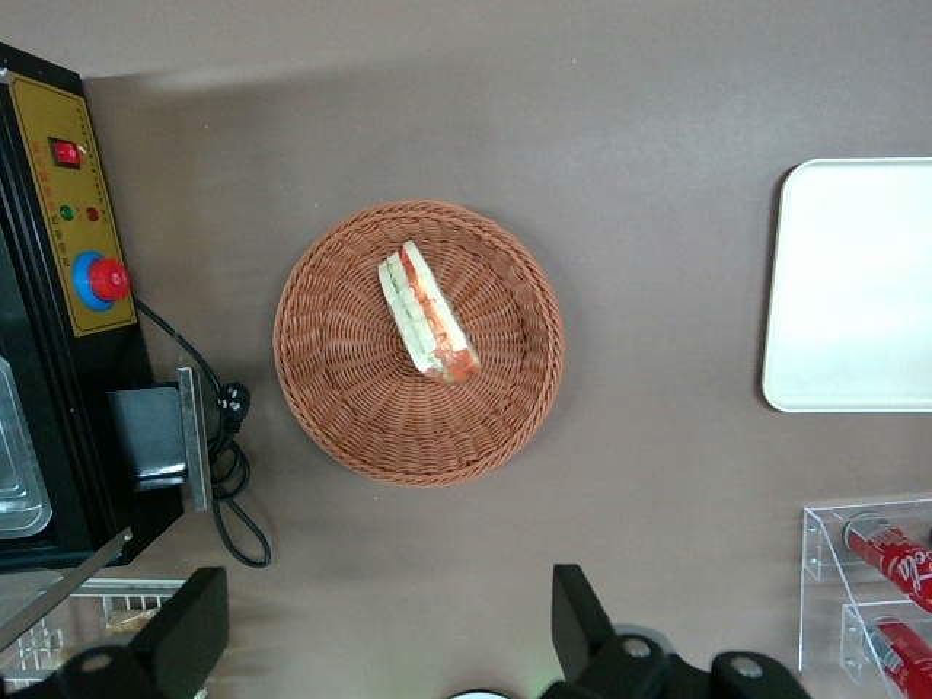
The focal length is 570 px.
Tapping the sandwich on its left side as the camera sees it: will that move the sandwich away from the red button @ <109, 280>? yes
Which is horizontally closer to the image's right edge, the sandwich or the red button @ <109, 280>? the sandwich
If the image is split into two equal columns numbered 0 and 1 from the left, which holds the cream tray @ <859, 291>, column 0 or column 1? column 1
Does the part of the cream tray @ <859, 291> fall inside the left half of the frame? no
